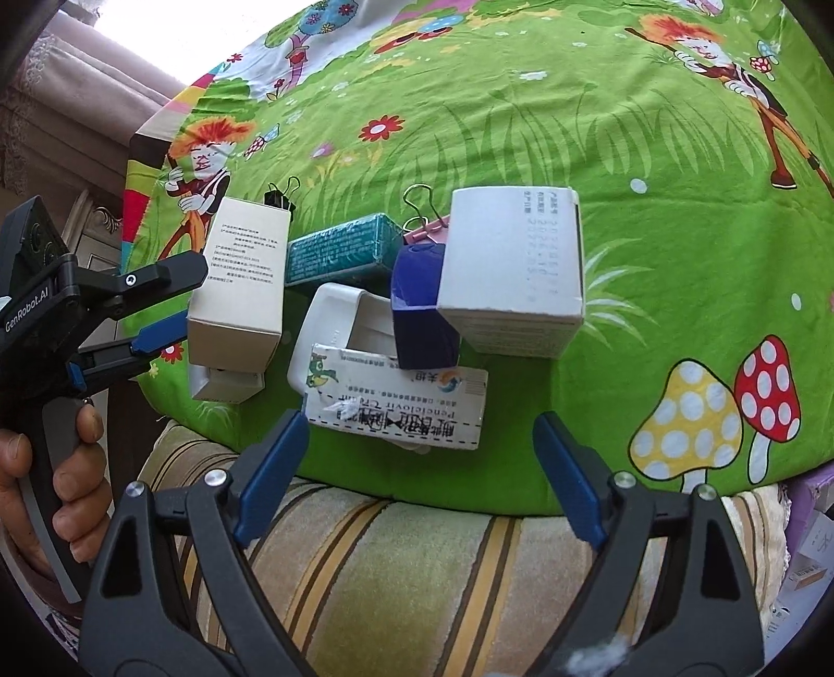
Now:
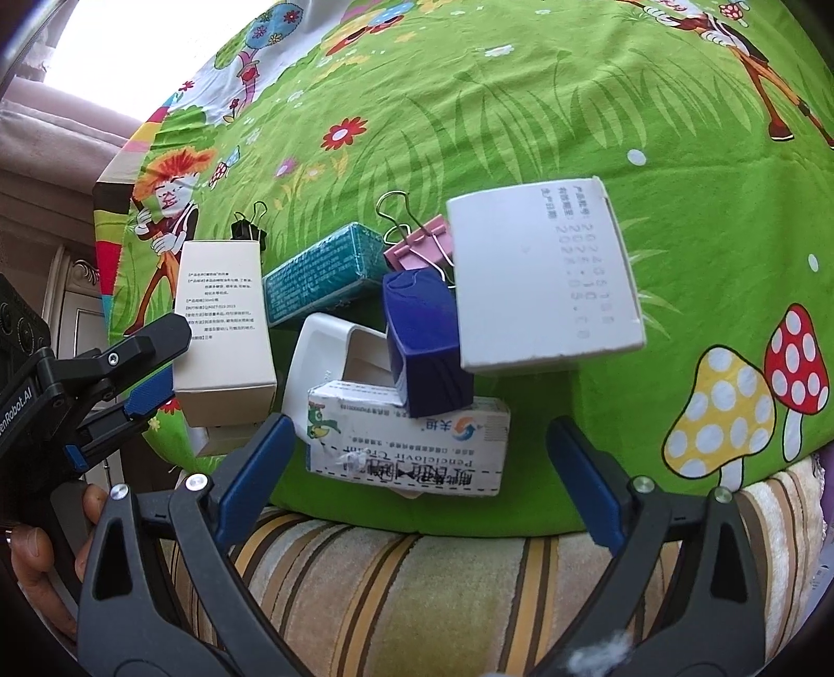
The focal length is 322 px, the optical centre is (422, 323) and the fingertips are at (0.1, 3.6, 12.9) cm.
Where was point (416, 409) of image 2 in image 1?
[407, 361]
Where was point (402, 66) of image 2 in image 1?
[443, 76]
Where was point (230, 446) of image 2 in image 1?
[228, 393]
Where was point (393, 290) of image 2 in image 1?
[401, 259]
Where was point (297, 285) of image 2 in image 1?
[318, 255]
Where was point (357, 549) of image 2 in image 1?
[333, 504]
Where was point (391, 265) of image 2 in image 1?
[407, 243]
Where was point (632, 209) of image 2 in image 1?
[626, 229]
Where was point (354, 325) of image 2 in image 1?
[363, 290]
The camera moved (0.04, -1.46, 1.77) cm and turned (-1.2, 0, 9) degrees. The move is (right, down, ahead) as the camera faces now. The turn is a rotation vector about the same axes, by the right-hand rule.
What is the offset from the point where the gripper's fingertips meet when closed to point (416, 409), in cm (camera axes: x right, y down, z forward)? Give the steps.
Same point in image 1: (407, 361)
Lens distortion: small
Corrected for the turn = (407, 361) rotated by (1.2, 0, -9) degrees = (413, 356)
Disparity in y = 356 − 409 = -53 px
Pixels from centre = 356 − 323 = 33 px
Depth = (focal length × move down − pixels from centre × move ahead) / disparity = (322 × (-1.46) − 33 × 1.77) / (-53) = (-470.12 − 58.41) / (-53) = -528.53 / (-53) = 10.0 cm
Right of the camera = (x − centre x) × depth / focal length = (416 − 422) × 10.0 / 322 = -0.2 cm
Down from the camera = (y − centre y) × depth / focal length = (409 − 323) × 10.0 / 322 = 2.7 cm
Offset = (right, down, depth) − fingertips = (-0.2, 2.7, 10.0) − (0.1, 3.6, 12.9) = (-0.3, -0.9, -2.9) cm
Between the fingers? maybe
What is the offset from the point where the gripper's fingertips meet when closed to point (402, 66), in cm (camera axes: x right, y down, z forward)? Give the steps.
Same point in image 1: (443, 76)
Lens distortion: too large to triangulate
Depth by eye ≈ 19.0 cm
Right of the camera ≈ -1.6 cm
Down from the camera ≈ -20.0 cm
Offset = (right, down, depth) − fingertips = (-1.6, -20.0, 19.0) − (0.1, 3.6, 12.9) = (-1.7, -23.6, 6.1) cm
Between the fingers? no
